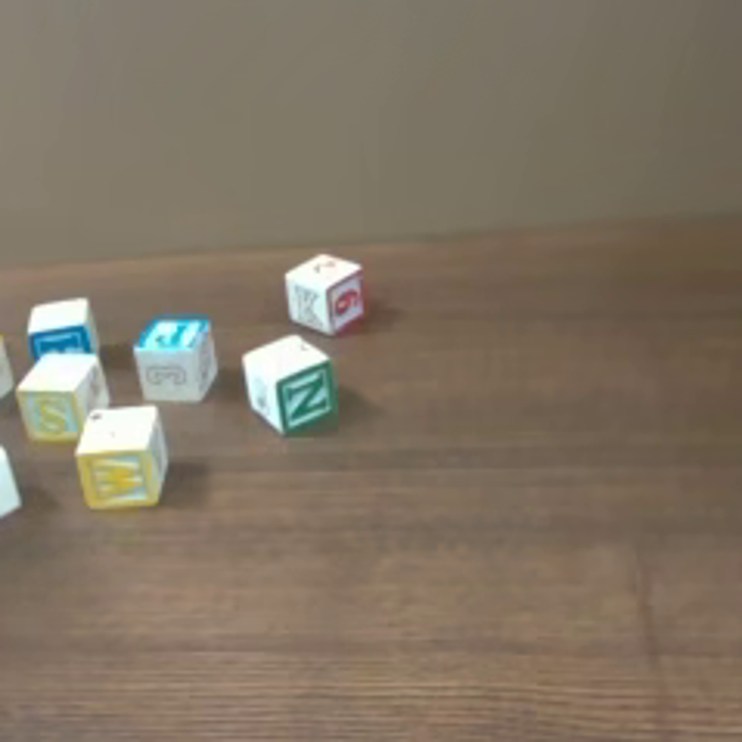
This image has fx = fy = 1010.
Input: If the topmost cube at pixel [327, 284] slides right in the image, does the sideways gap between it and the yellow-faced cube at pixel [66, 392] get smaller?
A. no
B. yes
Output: A
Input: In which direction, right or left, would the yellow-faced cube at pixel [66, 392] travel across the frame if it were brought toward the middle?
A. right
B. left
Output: A
